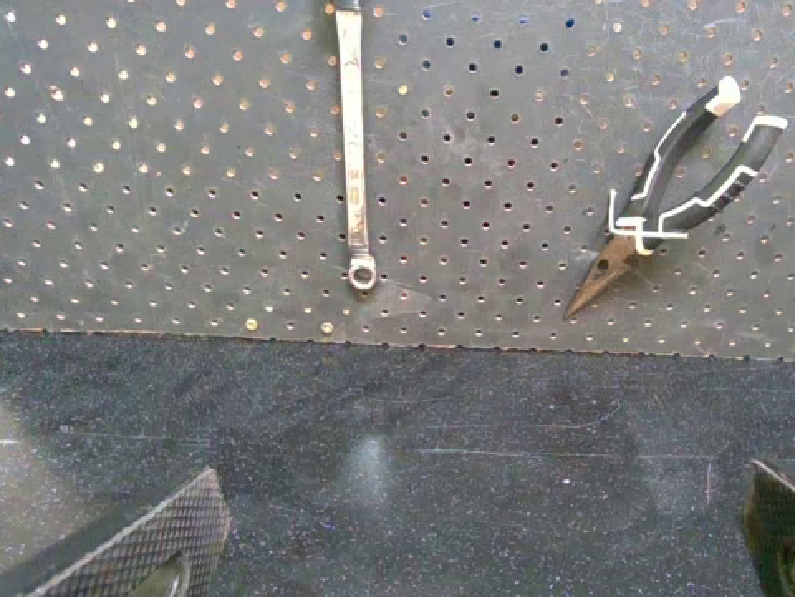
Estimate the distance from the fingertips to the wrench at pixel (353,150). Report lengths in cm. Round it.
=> about 26cm
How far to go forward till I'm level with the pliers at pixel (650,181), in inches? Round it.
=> about 10in
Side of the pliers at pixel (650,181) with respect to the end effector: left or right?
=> right
